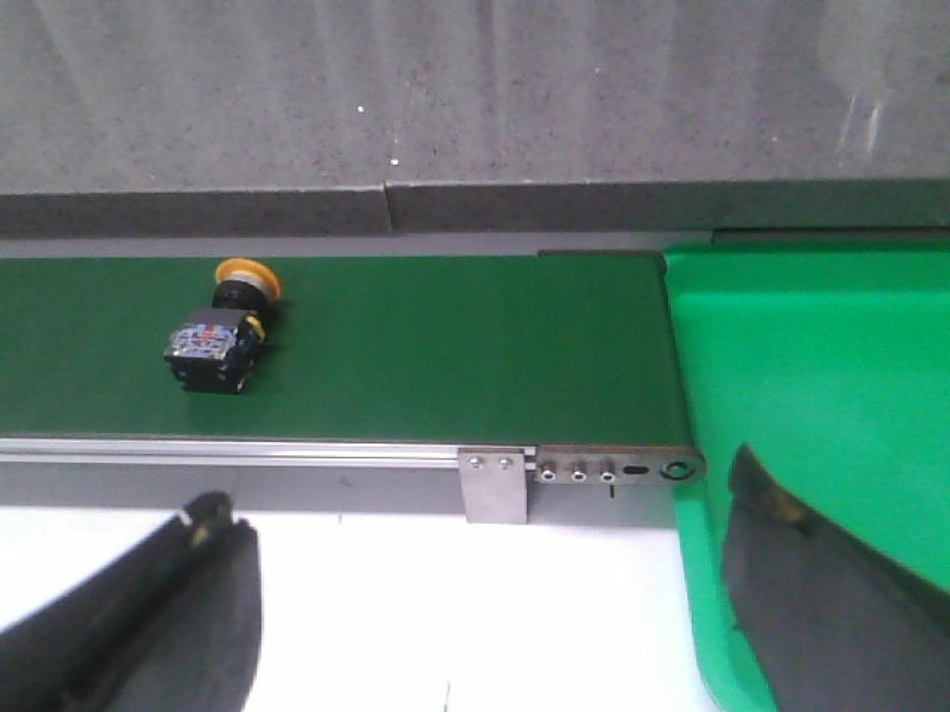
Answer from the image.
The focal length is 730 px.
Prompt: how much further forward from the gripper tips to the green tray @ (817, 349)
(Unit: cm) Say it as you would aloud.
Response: thirty-five centimetres

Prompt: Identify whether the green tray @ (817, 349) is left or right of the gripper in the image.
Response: right

